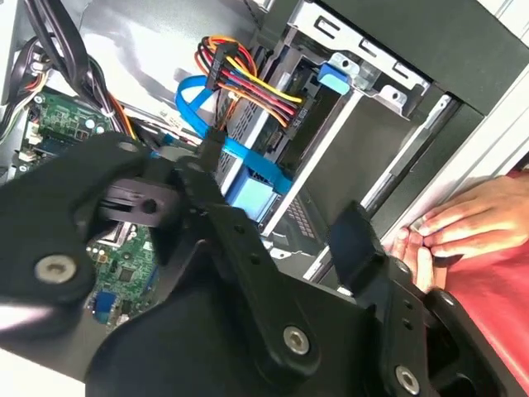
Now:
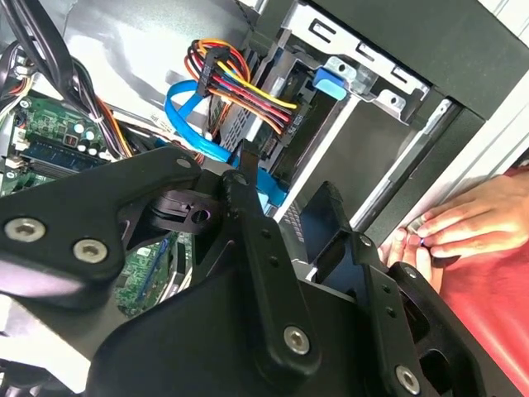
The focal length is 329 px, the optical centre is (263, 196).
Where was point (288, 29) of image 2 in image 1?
[294, 26]
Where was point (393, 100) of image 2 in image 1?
[395, 95]
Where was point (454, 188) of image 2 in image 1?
[457, 188]
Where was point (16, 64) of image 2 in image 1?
[33, 60]
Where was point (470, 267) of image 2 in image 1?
[473, 268]
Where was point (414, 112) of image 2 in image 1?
[415, 108]
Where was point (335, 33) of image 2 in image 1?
[339, 29]
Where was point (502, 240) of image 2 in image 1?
[502, 239]
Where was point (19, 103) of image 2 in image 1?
[33, 99]
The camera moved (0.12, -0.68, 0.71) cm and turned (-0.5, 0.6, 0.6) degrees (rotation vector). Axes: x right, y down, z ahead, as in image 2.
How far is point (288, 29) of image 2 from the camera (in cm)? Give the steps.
In image 1: (294, 26)
Lens distortion: small
Corrected for the turn = (294, 26) rotated by (0.5, -0.6, -0.6) degrees = (289, 22)
Parallax in y = 22 - 29 = -7 px, too small to triangulate
Estimated depth ≈ 13.7 cm
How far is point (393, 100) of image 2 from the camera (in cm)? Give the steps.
In image 1: (395, 95)
Lens distortion: small
Corrected for the turn = (395, 95) rotated by (0.5, -0.6, -0.6) degrees = (390, 91)
Parallax in y = 91 - 100 = -9 px, too small to triangulate
Estimated depth ≈ 17.3 cm
